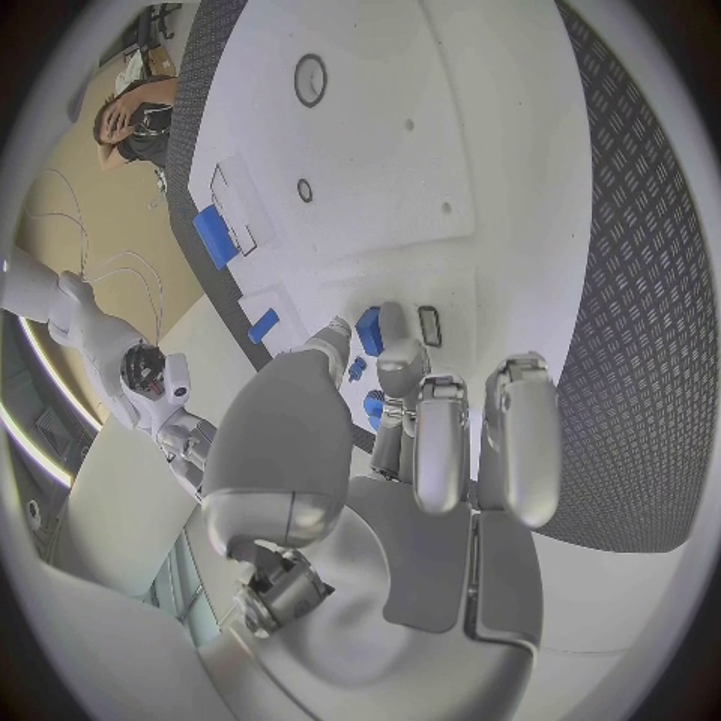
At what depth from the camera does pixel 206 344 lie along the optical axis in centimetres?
119.8

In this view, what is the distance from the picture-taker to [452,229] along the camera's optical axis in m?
0.074

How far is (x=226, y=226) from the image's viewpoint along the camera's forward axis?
0.181m

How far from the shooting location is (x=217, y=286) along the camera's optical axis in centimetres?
37.7

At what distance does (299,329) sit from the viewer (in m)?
0.223

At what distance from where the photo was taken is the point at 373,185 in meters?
0.081

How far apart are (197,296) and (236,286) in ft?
4.371

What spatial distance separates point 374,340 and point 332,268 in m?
0.054

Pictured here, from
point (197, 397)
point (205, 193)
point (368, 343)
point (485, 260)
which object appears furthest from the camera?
point (197, 397)

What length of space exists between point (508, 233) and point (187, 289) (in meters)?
1.682

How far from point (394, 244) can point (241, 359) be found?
1.639m

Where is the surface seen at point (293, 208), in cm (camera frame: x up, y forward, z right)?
(8.5, 11.9, -4.8)

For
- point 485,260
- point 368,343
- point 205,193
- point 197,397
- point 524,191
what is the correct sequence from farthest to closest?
1. point 197,397
2. point 205,193
3. point 368,343
4. point 485,260
5. point 524,191

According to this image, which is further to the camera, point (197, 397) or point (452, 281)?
point (197, 397)

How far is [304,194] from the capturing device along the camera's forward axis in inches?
4.20

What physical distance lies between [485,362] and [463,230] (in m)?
0.065

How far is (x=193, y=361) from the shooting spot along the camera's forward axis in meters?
1.125

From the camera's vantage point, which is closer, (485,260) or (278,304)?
(485,260)

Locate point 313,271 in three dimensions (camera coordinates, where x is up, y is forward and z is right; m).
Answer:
(0.059, 0.153, -0.040)

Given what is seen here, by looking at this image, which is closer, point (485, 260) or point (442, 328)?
point (485, 260)

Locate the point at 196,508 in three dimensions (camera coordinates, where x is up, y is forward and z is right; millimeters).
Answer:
(-918, 1132, -1328)

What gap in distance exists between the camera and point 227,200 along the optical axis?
0.134 metres

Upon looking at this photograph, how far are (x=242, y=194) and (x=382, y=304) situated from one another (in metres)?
0.134
